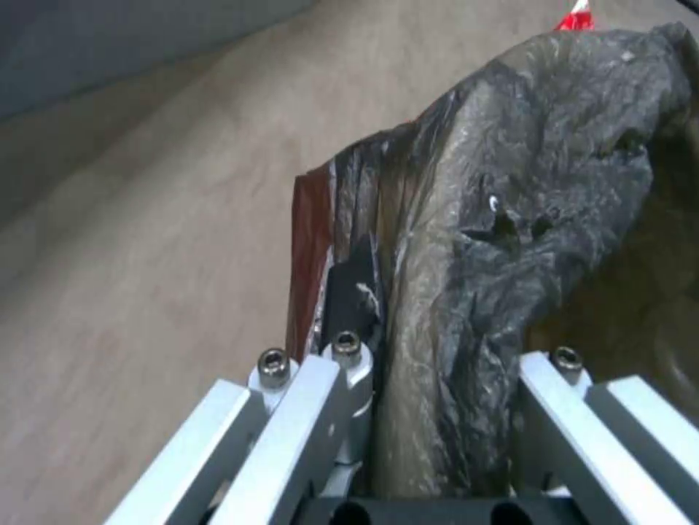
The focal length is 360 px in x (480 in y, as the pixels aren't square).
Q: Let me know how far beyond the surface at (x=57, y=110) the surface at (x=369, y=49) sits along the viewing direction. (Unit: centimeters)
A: approx. 23cm
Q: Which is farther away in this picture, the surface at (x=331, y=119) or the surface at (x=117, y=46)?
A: the surface at (x=331, y=119)
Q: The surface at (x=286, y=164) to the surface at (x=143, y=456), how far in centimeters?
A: approx. 33cm
